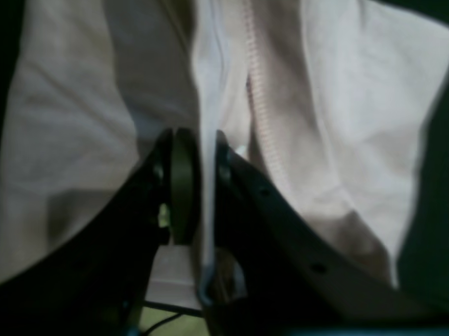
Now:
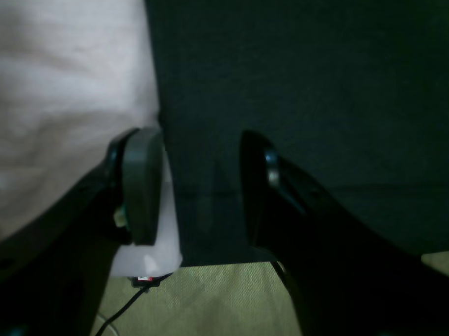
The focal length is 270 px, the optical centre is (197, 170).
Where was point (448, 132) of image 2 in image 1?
out of view
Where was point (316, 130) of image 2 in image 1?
out of view
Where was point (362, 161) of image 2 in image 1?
out of view
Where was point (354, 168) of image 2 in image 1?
out of view
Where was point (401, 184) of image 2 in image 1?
out of view
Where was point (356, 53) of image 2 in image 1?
out of view
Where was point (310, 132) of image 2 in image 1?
out of view
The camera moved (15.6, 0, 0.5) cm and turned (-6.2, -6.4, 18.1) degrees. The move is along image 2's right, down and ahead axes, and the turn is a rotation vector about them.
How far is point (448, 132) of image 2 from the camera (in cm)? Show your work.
Match in image 1: out of view, so can't triangulate
Estimated depth: about 19.2 cm
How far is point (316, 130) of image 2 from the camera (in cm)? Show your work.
Match in image 1: out of view, so can't triangulate
Estimated depth: about 18.3 cm
